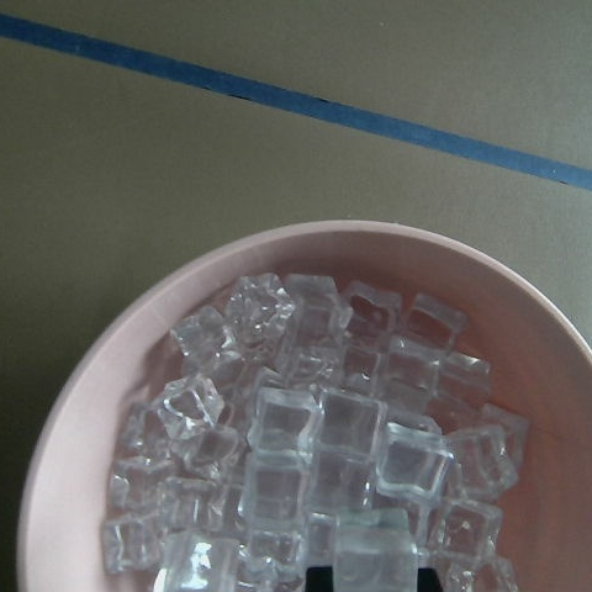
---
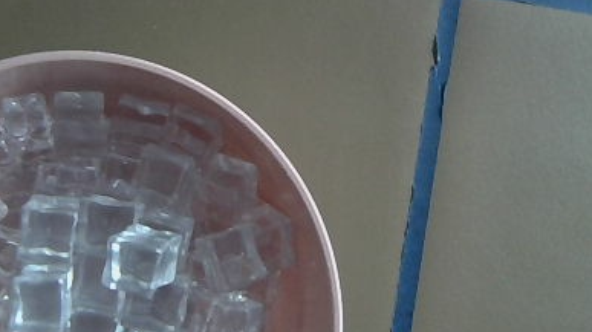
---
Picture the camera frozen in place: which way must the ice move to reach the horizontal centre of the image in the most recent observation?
right
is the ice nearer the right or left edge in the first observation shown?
right
